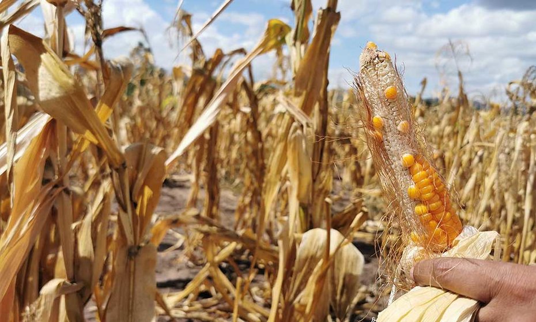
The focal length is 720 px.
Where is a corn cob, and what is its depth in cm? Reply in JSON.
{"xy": [404, 154], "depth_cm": 48.2}
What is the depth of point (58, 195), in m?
0.676
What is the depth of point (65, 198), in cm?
67.8
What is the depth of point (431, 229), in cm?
49.0
